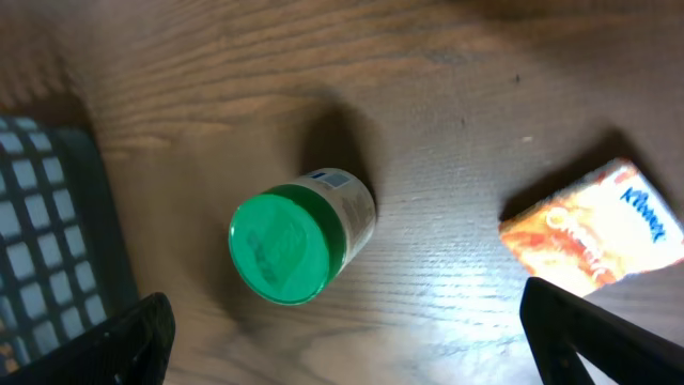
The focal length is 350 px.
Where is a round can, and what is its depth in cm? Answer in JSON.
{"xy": [302, 225], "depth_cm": 18.0}
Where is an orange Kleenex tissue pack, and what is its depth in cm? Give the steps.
Pixel: (600, 234)
Opposite edges: (566, 189), (617, 279)
Apparent size = √((617 - 566)² + (279 - 189)²) = 103 px
True size ≈ 5.3 cm
Distance from the camera = focal length · true size / apparent size = 350 · 5.3 / 103 = 18.0 cm
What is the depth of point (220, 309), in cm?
34.2
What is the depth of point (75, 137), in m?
0.344
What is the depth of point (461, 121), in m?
0.217
